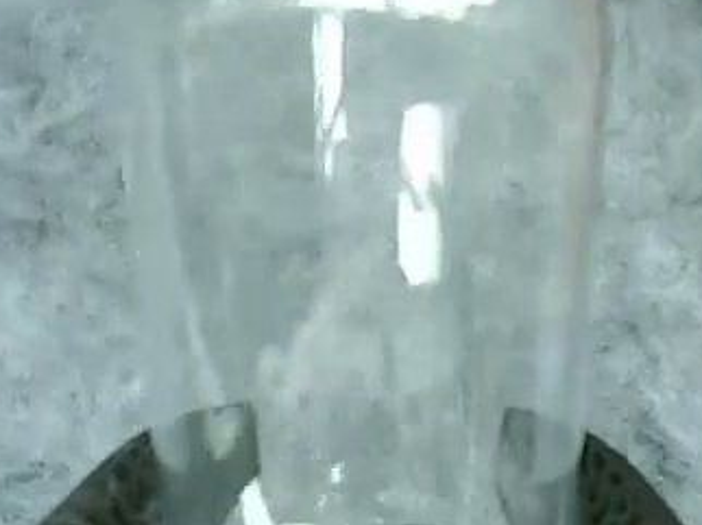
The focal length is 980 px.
<question>Give me the range from the camera to the surface at (672, 20).</question>
<answer>about 17.4cm</answer>
<question>Given 8.9cm, is the surface at (114, 35) nearer the camera than that? True or false?</question>
<answer>false</answer>
<question>how far past the surface at (631, 521) is the surface at (25, 497), depth-wise</question>
<answer>about 9.1cm</answer>
<question>How far off is the surface at (624, 323) from whoever took this picture?</question>
<answer>about 18.3cm</answer>
